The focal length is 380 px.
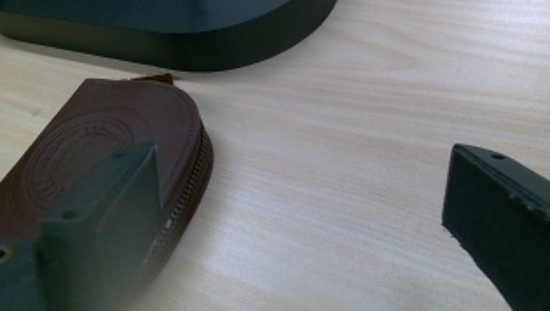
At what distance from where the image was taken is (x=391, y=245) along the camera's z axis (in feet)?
0.49

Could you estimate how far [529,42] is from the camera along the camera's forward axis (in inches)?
7.48

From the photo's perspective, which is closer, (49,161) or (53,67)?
(49,161)

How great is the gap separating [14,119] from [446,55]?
250 millimetres

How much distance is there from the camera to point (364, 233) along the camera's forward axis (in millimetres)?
154

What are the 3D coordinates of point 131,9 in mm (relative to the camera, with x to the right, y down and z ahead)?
(-102, -104, 264)

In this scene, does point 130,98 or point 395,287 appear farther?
point 130,98

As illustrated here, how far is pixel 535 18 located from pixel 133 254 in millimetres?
224

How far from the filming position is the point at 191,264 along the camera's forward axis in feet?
0.52

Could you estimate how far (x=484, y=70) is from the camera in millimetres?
186

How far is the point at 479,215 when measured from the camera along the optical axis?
8.5cm

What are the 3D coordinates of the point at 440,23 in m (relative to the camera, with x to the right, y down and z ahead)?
(0.092, -0.073, 0.208)

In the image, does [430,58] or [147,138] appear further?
[430,58]

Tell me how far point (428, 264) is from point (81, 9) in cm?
28.7

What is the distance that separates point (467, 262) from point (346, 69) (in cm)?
10.9

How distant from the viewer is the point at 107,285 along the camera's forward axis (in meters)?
0.07

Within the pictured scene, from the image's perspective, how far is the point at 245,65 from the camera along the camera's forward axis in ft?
0.70

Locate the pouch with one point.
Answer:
[89, 158]
